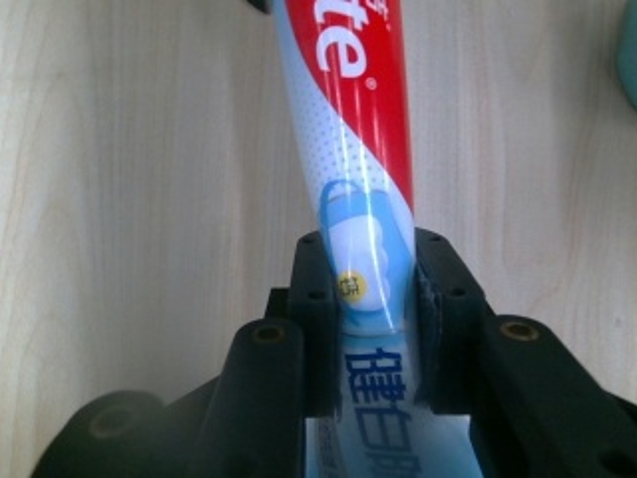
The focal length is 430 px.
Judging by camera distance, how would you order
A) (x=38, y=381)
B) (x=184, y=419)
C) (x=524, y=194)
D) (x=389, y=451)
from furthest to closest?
(x=524, y=194)
(x=38, y=381)
(x=389, y=451)
(x=184, y=419)

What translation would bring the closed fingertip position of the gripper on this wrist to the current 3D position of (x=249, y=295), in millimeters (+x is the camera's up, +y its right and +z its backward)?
(-11, -36, -39)

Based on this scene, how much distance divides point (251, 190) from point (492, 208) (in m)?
0.090

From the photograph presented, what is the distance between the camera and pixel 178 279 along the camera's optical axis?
149 millimetres

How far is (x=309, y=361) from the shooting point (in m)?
0.079

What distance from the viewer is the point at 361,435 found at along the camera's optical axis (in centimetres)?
8.5

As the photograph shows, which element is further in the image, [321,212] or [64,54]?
[64,54]

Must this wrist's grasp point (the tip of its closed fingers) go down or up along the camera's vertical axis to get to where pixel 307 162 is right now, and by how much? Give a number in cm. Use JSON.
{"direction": "up", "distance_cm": 2.4}

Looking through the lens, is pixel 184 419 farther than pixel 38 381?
No

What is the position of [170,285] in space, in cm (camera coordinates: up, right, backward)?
(-1.6, -5.0, -14.8)

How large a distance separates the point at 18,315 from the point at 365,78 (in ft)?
0.444

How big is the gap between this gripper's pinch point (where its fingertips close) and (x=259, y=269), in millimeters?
51

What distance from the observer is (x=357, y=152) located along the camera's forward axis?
82 mm

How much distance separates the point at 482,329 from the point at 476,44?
0.433 feet

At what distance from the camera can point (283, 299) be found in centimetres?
8.9

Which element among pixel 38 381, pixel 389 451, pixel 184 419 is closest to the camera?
pixel 184 419

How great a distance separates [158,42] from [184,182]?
0.050 m

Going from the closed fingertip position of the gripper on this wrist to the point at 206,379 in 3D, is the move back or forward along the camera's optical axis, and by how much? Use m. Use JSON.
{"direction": "forward", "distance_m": 0.036}

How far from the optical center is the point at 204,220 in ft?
0.494

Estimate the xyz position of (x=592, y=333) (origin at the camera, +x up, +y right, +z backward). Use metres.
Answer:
(-0.037, 0.106, -0.163)

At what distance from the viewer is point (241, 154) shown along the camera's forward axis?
6.02 inches

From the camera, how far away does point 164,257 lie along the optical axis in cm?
14.9

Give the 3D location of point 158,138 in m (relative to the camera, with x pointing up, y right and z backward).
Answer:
(0.035, -0.055, -0.150)

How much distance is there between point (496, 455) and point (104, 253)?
0.131 m

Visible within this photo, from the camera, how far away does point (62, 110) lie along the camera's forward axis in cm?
14.7

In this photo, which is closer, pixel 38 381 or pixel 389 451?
pixel 389 451
